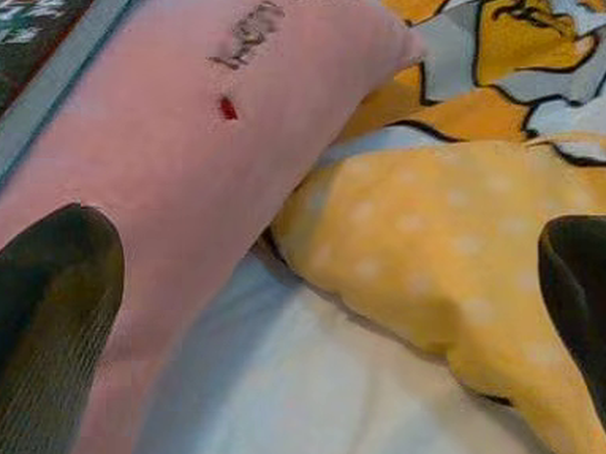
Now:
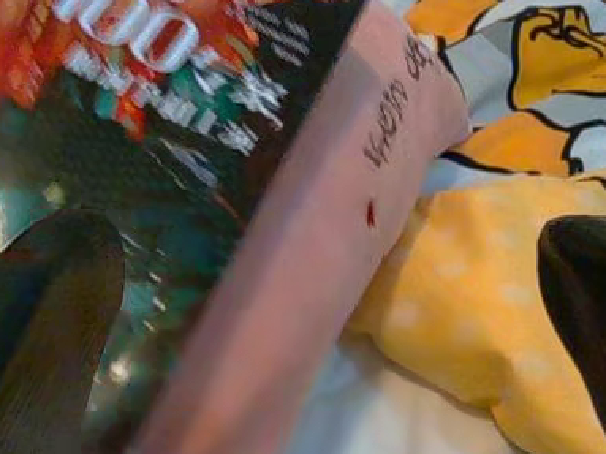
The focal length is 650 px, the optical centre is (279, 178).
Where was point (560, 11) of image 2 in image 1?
out of view
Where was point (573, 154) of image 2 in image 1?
[531, 126]
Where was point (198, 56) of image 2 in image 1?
moved
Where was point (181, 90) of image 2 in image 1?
moved
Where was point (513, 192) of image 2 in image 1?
[467, 154]
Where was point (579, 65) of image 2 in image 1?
[541, 44]
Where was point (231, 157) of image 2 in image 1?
moved
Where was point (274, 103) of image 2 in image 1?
moved
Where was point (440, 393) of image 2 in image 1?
[398, 342]
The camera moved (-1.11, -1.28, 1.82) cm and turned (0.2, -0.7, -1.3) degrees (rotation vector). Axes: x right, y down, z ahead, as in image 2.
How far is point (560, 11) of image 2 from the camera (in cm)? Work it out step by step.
In image 1: out of view, so can't triangulate
Estimated depth ≈ 48.3 cm
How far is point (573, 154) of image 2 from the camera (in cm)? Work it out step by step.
In image 1: (531, 126)
Lens distortion: small
With the camera's turn undone = (531, 126) rotated by (-0.2, 0.7, 1.3) degrees = (541, 134)
Parallax in x = 541 - 573 = -32 px
Pixels from centre = 541 - 279 = 262 px
Depth = (focal length * move right - pixels from centre * move ahead) / parallax = (650 * (-1.11) - 262 * 1.82) / (-32) = (-721.5 - 476.84) / (-32) = -1198.34 / (-32) = 37.4 cm
